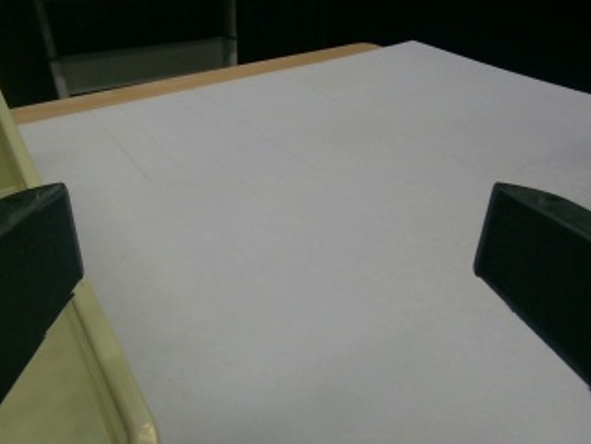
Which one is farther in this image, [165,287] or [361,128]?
[361,128]

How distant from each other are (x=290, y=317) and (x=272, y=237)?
2.59 inches

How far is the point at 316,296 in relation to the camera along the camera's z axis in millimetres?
228

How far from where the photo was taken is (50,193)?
0.237 ft

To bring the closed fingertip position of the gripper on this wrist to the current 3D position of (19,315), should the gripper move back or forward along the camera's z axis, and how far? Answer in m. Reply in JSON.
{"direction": "back", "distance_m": 0.047}

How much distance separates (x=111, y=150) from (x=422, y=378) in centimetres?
29.5

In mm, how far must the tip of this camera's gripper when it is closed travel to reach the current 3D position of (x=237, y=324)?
118

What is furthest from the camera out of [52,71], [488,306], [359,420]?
[52,71]

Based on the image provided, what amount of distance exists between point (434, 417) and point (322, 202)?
0.533 ft

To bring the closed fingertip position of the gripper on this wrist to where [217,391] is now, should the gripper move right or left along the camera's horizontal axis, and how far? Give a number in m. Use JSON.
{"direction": "left", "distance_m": 0.030}

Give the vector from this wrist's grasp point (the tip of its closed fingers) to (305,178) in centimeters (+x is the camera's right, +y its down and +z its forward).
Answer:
(1.3, -3.0, 21.9)

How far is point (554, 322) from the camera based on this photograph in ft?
0.25

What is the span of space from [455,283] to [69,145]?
327 millimetres

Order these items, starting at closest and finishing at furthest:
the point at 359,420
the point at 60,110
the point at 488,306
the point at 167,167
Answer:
the point at 359,420
the point at 488,306
the point at 167,167
the point at 60,110

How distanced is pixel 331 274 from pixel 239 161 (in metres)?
0.14

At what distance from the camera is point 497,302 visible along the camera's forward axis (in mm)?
239

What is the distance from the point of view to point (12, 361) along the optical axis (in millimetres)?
59

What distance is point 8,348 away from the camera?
2.29 inches

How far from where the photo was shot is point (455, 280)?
0.25m

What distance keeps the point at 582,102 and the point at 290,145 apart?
1.285ft

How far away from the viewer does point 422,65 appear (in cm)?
60.3

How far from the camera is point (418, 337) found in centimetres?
21.3

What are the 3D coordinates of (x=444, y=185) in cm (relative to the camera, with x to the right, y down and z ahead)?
(11.9, -2.9, 33.6)

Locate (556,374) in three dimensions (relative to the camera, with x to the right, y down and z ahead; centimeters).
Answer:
(12.6, 7.4, 20.5)

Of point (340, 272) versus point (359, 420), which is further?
point (340, 272)

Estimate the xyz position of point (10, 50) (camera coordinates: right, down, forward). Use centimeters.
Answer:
(-98.4, -59.1, 129.0)

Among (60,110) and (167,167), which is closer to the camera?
(167,167)
